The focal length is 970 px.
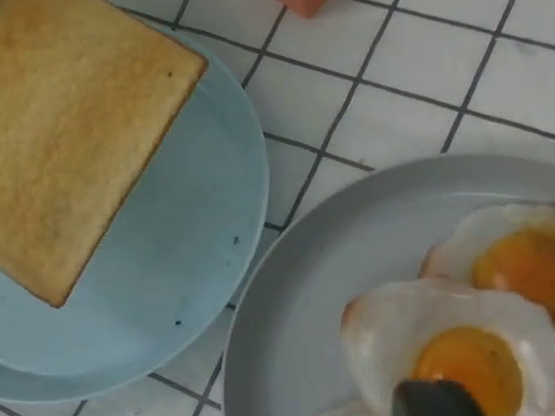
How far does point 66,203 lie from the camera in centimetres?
35.6

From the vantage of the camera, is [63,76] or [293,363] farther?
[293,363]

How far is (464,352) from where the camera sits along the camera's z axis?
369mm

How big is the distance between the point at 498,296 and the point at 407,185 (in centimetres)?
6.1

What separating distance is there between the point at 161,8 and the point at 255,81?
0.223ft

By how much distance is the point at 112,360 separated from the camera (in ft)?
1.352

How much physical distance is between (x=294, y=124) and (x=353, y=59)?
0.134 ft

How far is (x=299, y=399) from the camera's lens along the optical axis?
0.390 metres

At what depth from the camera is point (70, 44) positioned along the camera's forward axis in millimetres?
364

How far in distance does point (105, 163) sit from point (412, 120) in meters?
0.145

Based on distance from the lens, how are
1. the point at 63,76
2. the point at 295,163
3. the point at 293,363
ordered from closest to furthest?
the point at 63,76 → the point at 293,363 → the point at 295,163

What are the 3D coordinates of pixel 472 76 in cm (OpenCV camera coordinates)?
(8.4, -5.7, 43.7)

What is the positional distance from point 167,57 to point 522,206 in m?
0.153

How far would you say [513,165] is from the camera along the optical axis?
0.402m

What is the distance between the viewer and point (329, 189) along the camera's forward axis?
428 mm

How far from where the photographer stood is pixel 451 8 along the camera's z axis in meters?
0.454

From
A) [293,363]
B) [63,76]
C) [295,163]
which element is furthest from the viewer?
[295,163]

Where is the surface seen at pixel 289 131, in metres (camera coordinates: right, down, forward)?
(0.005, -0.034, 0.443)

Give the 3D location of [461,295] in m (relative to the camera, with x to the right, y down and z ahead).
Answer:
(0.069, 0.033, 0.380)

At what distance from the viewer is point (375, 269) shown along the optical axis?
0.407 meters

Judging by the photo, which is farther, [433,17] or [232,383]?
[433,17]

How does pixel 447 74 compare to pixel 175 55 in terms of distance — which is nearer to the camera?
pixel 175 55

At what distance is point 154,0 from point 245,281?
0.528ft
